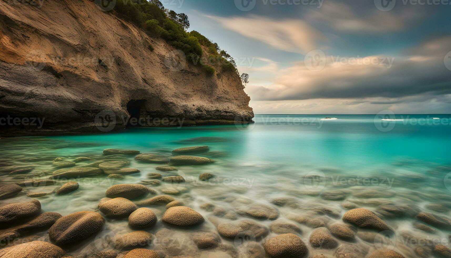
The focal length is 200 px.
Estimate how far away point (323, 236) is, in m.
2.781
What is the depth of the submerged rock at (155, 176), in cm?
543.0
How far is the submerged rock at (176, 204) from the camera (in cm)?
372.5
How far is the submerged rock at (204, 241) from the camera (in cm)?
273.6
